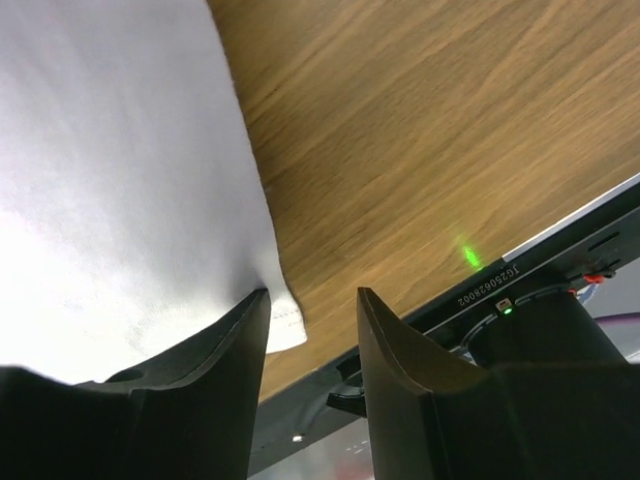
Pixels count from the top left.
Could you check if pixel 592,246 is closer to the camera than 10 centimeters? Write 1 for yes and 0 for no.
0
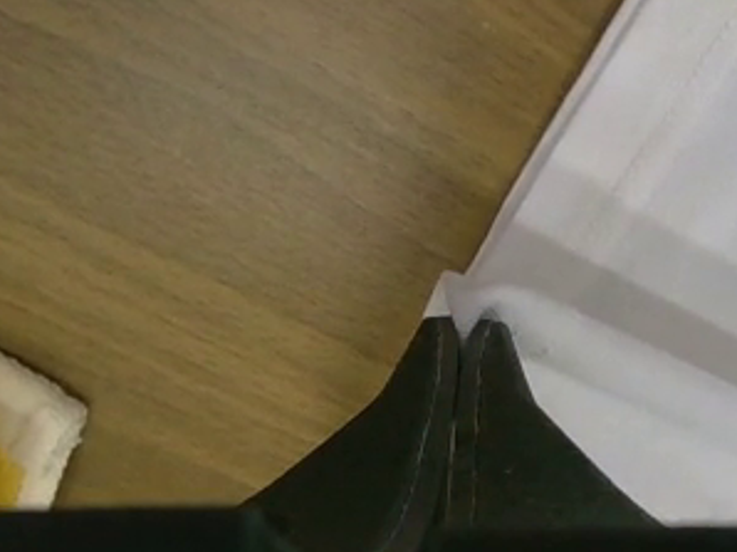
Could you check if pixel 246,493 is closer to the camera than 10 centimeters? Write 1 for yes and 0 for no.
0
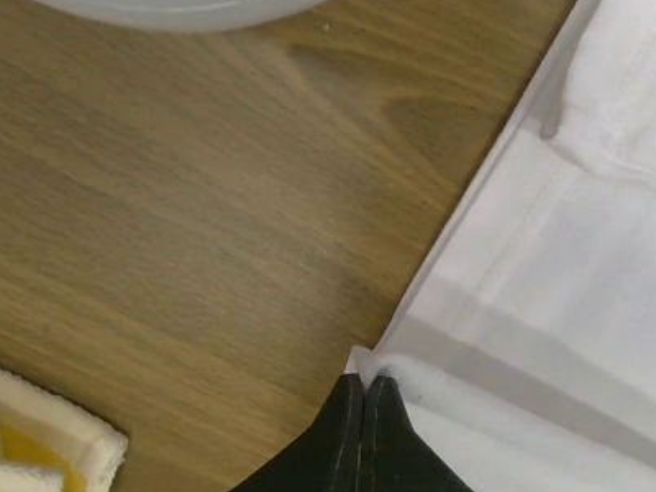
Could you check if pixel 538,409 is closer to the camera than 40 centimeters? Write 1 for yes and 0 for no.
1
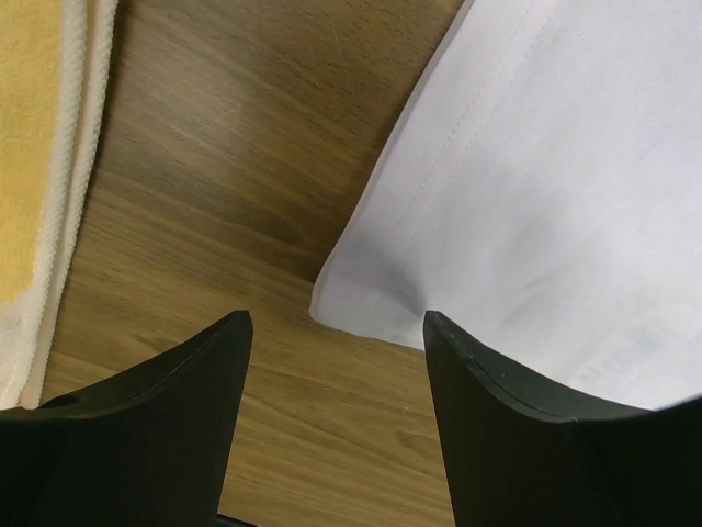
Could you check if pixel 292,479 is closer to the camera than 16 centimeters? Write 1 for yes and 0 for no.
0
